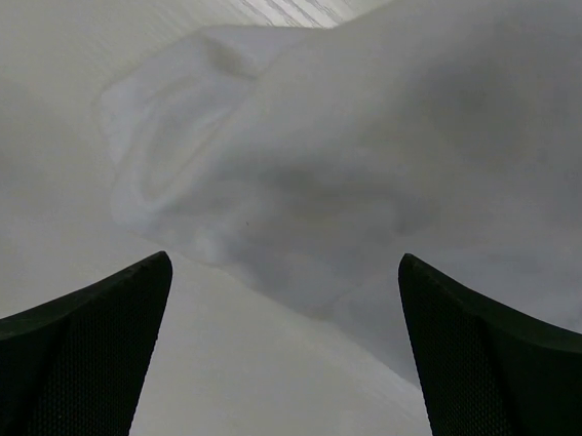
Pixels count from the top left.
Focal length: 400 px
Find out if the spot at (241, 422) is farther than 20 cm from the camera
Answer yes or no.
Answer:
Yes
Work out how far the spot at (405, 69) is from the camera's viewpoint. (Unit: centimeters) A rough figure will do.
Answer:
Roughly 17 cm
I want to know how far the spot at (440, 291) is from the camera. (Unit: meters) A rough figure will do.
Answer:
Roughly 0.10 m
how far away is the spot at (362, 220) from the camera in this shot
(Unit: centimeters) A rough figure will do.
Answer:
Roughly 20 cm
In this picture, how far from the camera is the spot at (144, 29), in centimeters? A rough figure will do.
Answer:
Roughly 19 cm
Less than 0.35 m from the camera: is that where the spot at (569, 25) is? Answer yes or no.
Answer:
Yes
